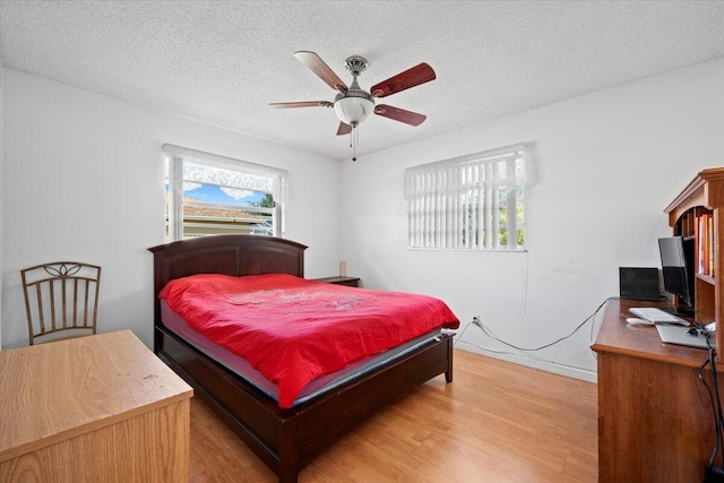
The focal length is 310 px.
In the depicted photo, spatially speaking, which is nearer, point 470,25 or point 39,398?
point 39,398

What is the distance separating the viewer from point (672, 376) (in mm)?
1221

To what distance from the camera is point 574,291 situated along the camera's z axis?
2922 millimetres

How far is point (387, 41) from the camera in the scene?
2.07 m

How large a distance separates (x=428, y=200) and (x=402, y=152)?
84 centimetres

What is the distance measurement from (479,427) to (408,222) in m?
2.56

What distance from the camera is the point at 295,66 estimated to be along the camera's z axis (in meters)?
2.36

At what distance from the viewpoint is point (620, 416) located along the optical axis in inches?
51.4

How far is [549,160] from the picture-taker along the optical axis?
3055mm

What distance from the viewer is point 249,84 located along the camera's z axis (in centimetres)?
265

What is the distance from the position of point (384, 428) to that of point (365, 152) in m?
3.64

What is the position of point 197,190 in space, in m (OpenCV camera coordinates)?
(-1.91, -0.59, 3.56)

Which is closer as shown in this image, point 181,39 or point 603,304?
point 181,39

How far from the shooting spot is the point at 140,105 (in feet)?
10.1

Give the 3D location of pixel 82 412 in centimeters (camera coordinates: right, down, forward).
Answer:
(-68, 42, 75)

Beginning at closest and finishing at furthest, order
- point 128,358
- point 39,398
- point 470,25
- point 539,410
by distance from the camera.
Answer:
point 39,398
point 128,358
point 470,25
point 539,410

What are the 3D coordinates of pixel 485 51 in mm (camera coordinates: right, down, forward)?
(889, -1365, 2197)

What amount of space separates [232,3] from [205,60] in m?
0.69

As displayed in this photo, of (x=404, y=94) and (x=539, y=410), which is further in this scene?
(x=404, y=94)

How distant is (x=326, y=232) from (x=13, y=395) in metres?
4.12

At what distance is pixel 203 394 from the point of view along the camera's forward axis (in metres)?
2.18

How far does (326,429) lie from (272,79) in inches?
103

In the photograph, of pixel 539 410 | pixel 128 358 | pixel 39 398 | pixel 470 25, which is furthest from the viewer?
pixel 539 410
